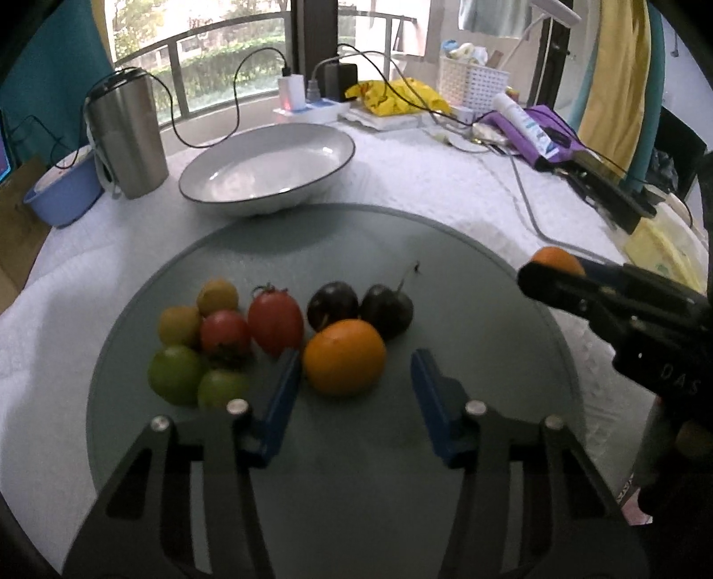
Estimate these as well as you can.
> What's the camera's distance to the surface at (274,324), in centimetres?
Its depth is about 12 cm.
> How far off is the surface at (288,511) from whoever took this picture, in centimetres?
9 cm from the camera.
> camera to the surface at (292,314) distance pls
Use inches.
Somewhere near 5 in.
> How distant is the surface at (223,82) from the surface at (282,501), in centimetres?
It's about 200 cm.
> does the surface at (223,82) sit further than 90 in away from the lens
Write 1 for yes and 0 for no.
0
